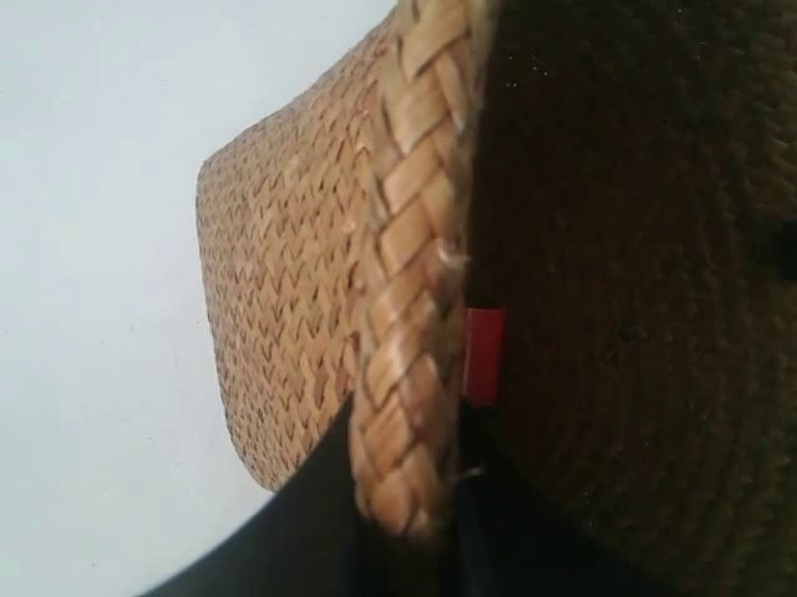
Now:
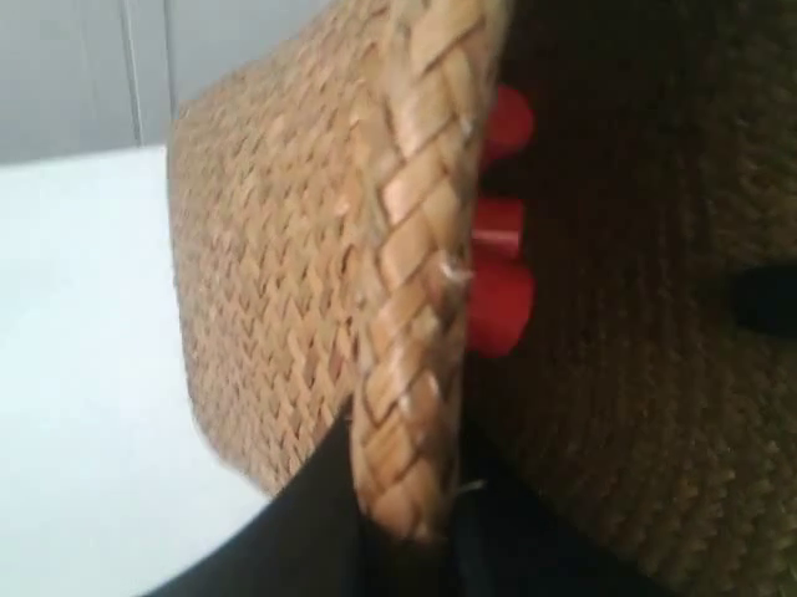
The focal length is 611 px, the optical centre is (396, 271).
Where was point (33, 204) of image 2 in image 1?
[22, 21]
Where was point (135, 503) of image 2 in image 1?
[116, 392]
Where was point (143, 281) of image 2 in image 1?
[146, 135]
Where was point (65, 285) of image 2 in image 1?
[53, 124]
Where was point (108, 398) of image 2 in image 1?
[95, 267]
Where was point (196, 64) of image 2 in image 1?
out of view
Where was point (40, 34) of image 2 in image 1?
out of view
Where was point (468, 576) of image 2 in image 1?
on the gripper
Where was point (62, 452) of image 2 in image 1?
[35, 321]
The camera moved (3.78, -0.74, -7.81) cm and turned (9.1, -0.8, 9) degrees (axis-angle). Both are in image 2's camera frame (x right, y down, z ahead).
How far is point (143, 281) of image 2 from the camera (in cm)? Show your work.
Same point in image 1: (146, 135)
Lens distortion: small
Without the rotation = (146, 135) rotated by (-9.1, 0.8, -9) degrees = (150, 273)
Disparity in y = 273 - 281 = -8 px, too small to triangulate
Depth ≈ 56.8 cm
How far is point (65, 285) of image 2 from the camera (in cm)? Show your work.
Same point in image 1: (53, 124)
Lens distortion: small
Without the rotation = (53, 124) rotated by (-9.1, 0.8, -9) degrees = (59, 277)
Disparity in y = 277 - 285 = -8 px, too small to triangulate
Depth ≈ 54.7 cm
